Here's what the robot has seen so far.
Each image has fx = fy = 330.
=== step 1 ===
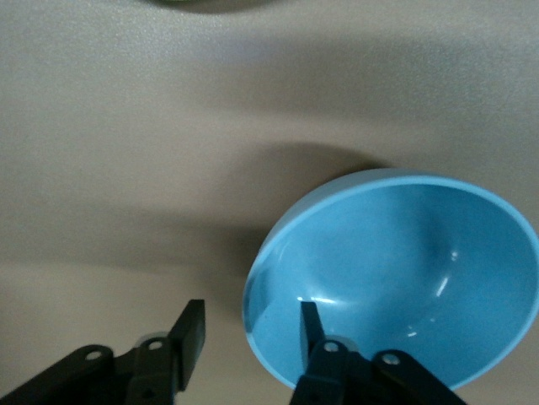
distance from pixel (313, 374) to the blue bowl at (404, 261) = 12 cm
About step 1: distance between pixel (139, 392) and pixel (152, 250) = 12 cm
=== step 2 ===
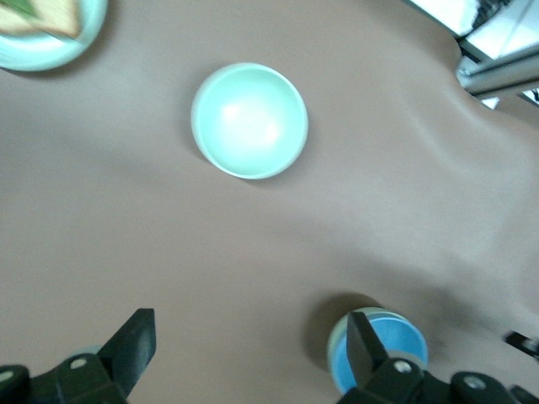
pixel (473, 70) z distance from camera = 45 cm
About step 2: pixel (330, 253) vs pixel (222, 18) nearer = pixel (222, 18)
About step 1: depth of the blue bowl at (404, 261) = 20 cm
